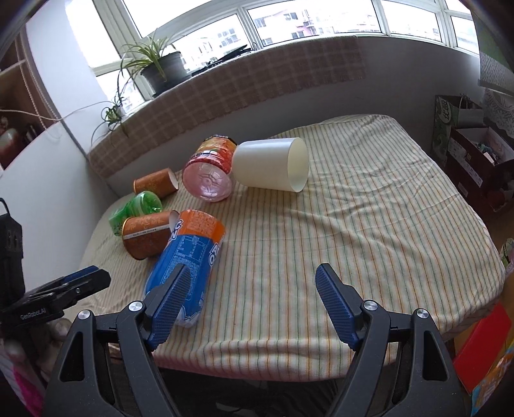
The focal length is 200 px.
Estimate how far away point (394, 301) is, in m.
0.13
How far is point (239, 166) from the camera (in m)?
0.27
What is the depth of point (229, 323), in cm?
18.1
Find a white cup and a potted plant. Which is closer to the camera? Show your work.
White cup: at (273, 164), depth ≈ 23.9 cm
Potted plant: at (163, 71), depth ≈ 44.4 cm
Depths: 23.9 < 44.4
Answer: white cup
